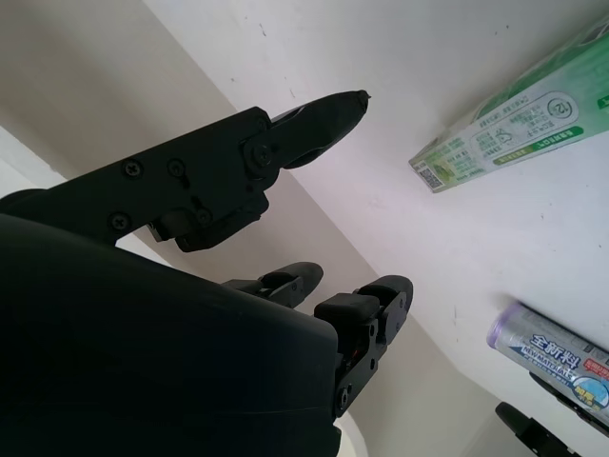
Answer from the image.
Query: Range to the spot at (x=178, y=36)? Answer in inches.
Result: 19.8 inches.
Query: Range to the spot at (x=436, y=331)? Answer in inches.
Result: 28.1 inches.
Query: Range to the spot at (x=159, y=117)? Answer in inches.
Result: 22.6 inches.
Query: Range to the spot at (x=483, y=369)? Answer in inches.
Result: 26.4 inches.
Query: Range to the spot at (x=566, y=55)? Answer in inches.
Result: 4.6 inches.
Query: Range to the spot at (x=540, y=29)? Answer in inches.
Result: 5.9 inches.
